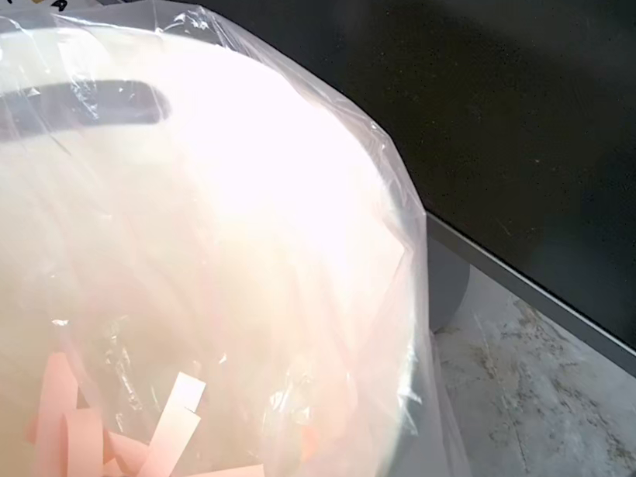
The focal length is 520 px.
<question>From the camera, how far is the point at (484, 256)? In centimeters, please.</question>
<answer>The camera is 30.6 centimeters from the point at (484, 256).</answer>
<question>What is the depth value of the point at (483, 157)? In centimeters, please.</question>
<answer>Maybe 27.2 centimeters.</answer>
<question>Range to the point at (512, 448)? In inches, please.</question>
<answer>It's 17.1 inches away.</answer>
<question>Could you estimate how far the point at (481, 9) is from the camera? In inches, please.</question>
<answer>Close to 9.2 inches.</answer>
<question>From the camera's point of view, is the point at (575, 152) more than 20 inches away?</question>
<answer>Nope</answer>
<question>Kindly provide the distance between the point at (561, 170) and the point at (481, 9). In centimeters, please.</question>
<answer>About 8.3 centimeters apart.</answer>
